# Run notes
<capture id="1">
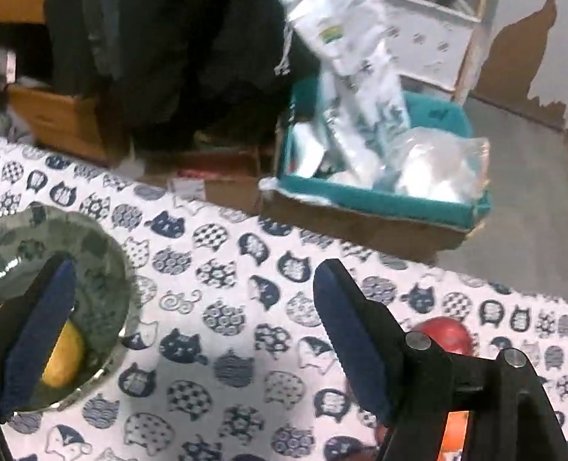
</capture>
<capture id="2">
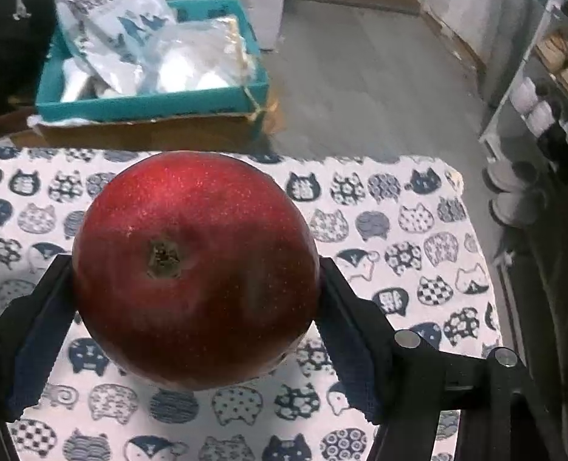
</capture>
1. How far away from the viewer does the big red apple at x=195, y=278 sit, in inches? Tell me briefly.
Estimated at 3.3 inches.
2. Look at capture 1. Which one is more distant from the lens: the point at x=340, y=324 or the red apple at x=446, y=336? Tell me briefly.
I'd go with the red apple at x=446, y=336.
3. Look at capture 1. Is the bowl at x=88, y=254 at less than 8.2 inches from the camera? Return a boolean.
False
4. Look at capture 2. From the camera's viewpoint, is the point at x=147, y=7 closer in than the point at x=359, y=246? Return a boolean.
False
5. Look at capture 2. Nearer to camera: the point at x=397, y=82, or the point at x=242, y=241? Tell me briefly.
Going with the point at x=242, y=241.
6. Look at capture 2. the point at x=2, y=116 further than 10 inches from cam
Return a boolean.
True
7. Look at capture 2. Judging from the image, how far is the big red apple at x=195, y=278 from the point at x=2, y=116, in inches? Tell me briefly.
~34.1 inches
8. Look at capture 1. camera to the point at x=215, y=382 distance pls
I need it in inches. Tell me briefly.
Approximately 12.5 inches.
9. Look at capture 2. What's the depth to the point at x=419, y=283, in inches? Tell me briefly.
About 14.5 inches.
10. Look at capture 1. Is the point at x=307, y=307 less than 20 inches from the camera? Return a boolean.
True
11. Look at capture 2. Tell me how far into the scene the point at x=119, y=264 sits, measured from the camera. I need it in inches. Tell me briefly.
I'd say 3.3 inches.
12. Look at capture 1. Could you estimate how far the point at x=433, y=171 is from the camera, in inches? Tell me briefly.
22.1 inches, roughly.
